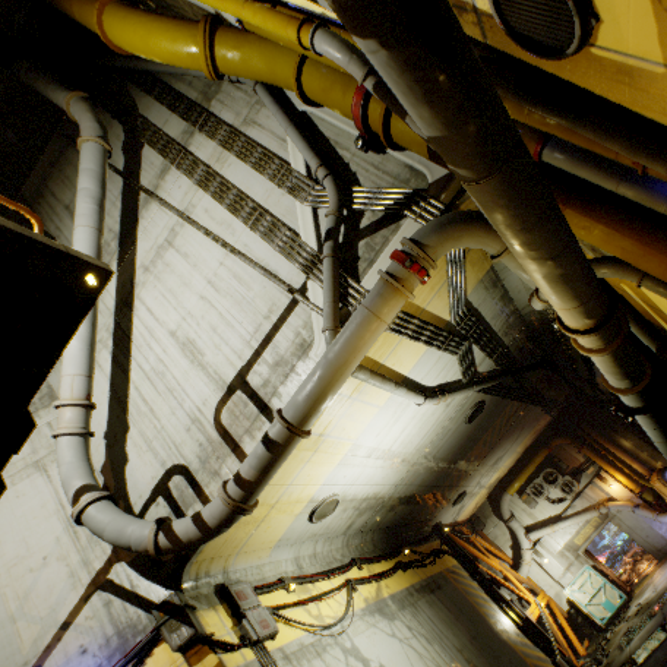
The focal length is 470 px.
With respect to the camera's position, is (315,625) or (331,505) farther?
(331,505)

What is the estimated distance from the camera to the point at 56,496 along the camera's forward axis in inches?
367

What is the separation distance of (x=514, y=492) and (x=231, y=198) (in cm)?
1868

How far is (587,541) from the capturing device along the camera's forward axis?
19.4 metres

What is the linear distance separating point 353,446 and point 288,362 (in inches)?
107

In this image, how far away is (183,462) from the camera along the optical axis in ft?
27.7

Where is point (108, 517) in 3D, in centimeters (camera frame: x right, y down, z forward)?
(-356, 297, 761)

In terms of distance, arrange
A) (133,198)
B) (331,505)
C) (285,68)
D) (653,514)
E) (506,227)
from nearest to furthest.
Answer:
(506,227) → (285,68) → (331,505) → (133,198) → (653,514)

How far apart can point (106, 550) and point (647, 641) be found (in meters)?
14.0

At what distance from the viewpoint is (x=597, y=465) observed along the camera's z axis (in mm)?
19910

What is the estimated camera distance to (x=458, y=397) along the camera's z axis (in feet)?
38.4

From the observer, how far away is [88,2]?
1011 cm

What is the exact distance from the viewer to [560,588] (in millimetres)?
19210

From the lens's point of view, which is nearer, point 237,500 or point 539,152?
point 539,152

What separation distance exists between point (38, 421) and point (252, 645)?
6703mm

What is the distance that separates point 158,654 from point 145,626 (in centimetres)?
51

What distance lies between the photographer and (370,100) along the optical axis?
720 cm

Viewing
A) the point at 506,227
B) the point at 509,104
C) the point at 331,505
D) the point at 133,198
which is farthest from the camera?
the point at 133,198

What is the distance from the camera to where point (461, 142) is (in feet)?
10.1

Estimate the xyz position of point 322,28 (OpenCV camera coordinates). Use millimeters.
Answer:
(-85, -3427, 5752)

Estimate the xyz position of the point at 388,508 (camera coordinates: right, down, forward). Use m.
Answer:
(1.62, 5.15, 13.14)

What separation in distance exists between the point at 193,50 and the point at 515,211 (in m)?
7.73

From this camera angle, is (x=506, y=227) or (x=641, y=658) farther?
(x=641, y=658)
